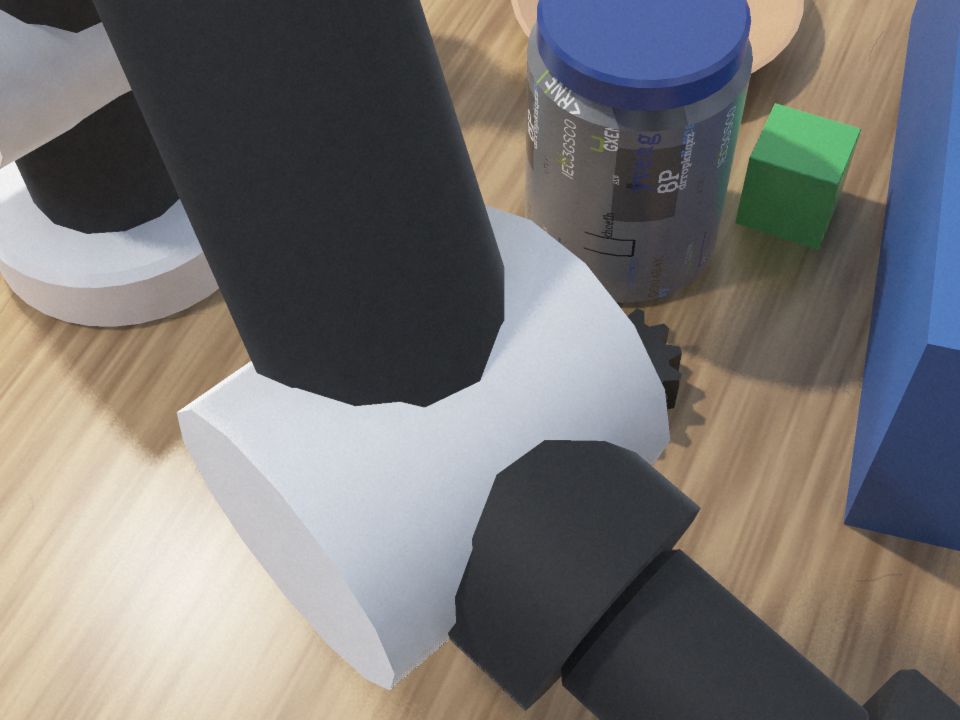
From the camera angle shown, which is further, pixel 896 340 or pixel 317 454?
pixel 896 340

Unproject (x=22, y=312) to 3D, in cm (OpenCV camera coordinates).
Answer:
(-20.0, -2.1, 55.5)

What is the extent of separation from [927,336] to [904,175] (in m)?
0.166

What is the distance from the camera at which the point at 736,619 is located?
323 millimetres

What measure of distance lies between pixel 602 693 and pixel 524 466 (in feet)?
0.200

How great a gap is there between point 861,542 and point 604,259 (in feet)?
0.493

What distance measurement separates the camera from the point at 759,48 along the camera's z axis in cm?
61.8

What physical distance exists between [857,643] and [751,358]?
0.128 m

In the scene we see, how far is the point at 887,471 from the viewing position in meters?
0.452

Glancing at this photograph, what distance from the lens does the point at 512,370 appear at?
323mm

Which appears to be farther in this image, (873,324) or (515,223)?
(873,324)

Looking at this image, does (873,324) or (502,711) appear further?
(873,324)

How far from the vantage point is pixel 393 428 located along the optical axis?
31.0 centimetres

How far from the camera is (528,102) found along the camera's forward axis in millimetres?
497

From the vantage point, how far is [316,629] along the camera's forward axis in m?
0.374

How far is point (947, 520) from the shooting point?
46.7 centimetres

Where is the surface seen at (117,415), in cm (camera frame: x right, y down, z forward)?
(-14.9, 2.3, 52.4)
